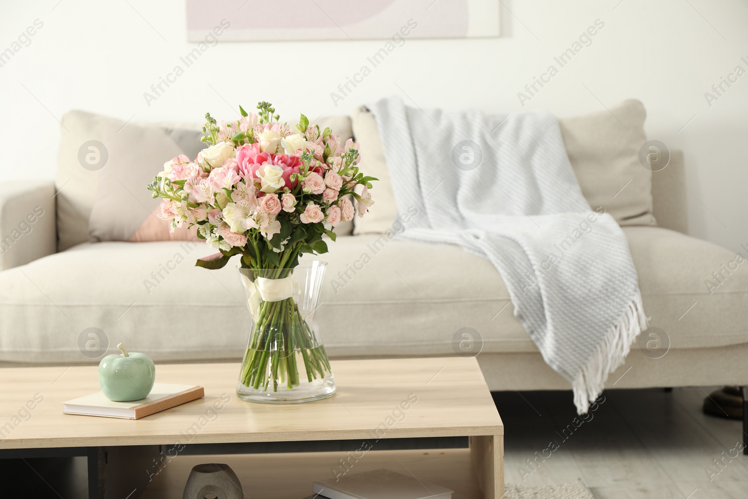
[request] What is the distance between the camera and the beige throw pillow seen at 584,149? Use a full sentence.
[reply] From where the picture was taken, the beige throw pillow seen at 584,149 is about 3.23 m away.
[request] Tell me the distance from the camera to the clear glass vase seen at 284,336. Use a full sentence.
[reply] The clear glass vase seen at 284,336 is at a depth of 1.81 m.
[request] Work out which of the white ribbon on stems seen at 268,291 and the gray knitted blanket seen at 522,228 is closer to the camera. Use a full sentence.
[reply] In the depth comparison of the white ribbon on stems seen at 268,291 and the gray knitted blanket seen at 522,228, the closer one is the white ribbon on stems.
